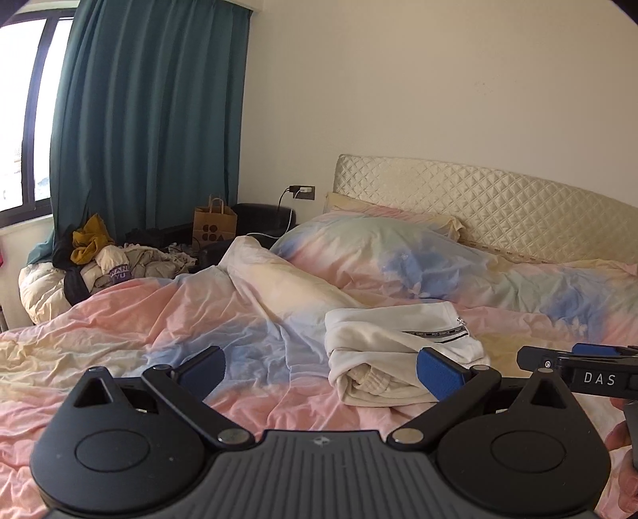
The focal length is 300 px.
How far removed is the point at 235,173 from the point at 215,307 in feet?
5.54

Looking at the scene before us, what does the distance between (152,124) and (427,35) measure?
1.75m

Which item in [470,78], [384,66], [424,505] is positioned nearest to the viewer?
[424,505]

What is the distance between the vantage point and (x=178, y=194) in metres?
1.88

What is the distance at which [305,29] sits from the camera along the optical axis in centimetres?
152.1

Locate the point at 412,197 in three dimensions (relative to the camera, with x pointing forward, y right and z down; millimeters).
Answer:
(1326, 423, -375)

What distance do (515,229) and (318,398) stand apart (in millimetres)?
1072

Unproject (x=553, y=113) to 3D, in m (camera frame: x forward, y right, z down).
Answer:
(0.900, 1.071, -0.755)

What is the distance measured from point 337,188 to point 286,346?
110.9cm

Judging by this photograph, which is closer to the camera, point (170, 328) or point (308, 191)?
point (170, 328)

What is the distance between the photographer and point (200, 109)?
70.61 inches

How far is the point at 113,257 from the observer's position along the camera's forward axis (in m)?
1.16

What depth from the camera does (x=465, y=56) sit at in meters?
1.07

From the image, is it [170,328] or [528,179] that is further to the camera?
[528,179]

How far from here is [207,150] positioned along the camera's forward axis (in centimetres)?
195.4

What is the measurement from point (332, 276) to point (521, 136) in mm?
1104

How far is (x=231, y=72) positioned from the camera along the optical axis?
1845 mm

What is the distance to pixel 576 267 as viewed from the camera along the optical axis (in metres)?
0.90

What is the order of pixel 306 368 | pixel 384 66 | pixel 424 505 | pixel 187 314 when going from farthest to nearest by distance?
pixel 384 66 > pixel 187 314 > pixel 306 368 > pixel 424 505

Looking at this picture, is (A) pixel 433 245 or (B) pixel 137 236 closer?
(A) pixel 433 245

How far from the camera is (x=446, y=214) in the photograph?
123.1cm

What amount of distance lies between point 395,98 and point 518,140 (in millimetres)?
681

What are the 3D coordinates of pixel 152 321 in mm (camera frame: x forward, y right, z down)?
(708, -463, 121)
